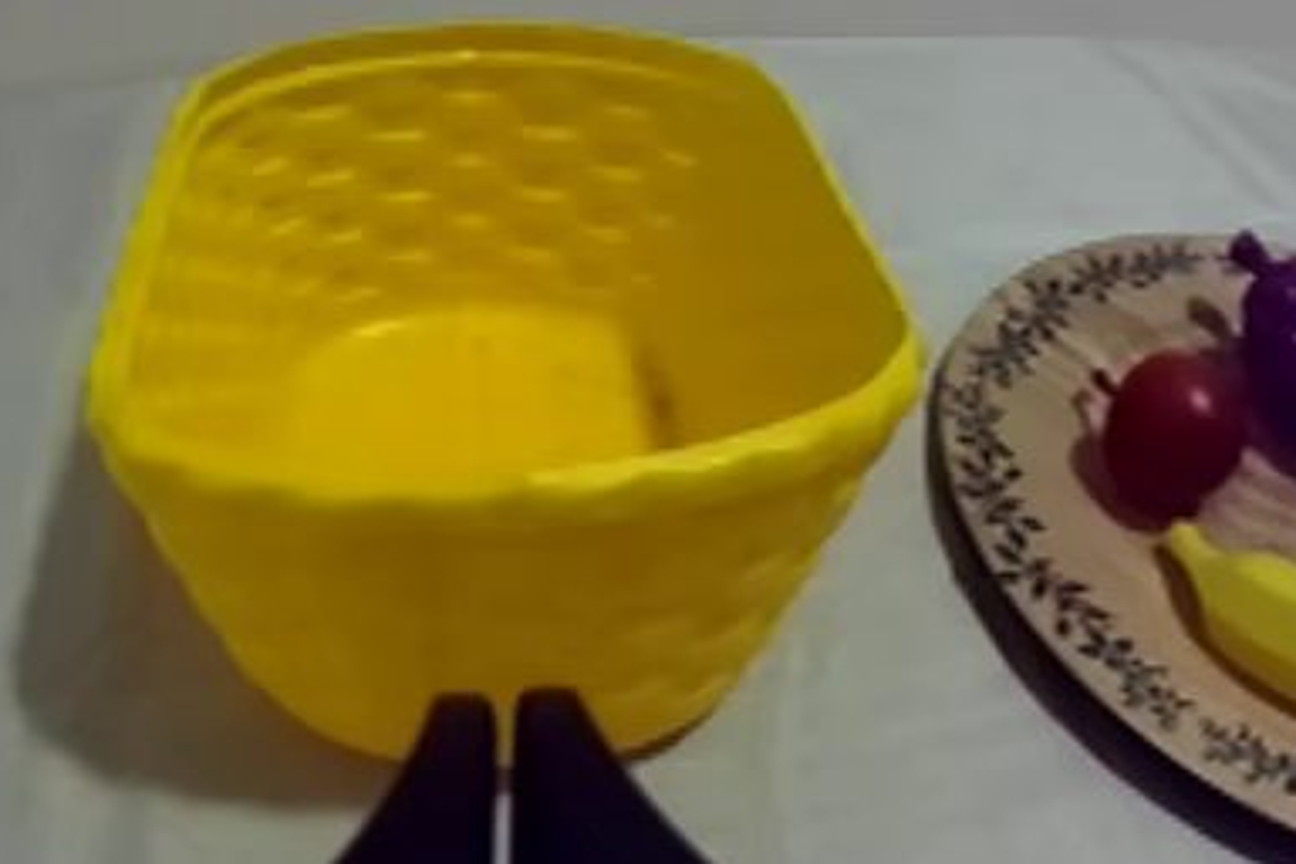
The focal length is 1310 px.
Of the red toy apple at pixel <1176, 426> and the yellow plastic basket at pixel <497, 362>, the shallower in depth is the red toy apple.
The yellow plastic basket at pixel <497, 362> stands 11.2 cm high.
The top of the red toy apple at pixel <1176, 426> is 4.6 cm above the table.
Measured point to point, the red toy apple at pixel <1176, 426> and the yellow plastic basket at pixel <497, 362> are 23.5 cm apart.
